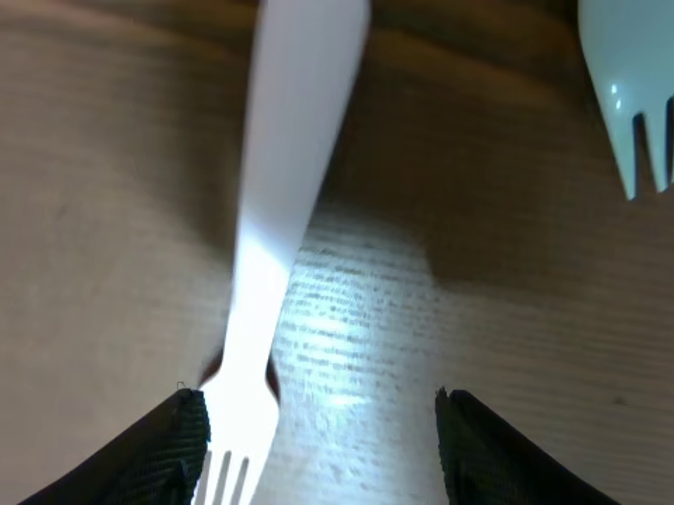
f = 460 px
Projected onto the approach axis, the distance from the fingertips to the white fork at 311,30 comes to 4.2 centimetres.
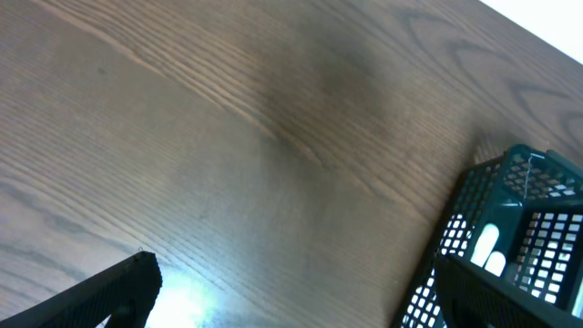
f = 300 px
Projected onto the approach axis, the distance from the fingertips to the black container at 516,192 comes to 26.1 centimetres.
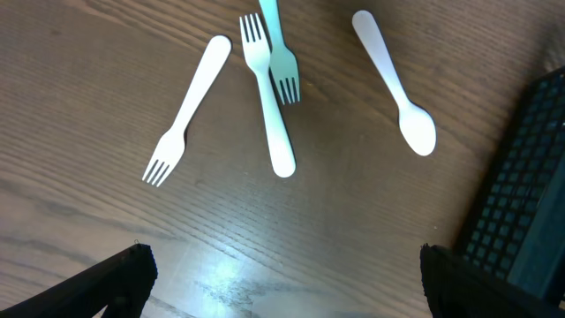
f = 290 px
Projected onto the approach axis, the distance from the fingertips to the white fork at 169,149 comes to 18.8 centimetres.
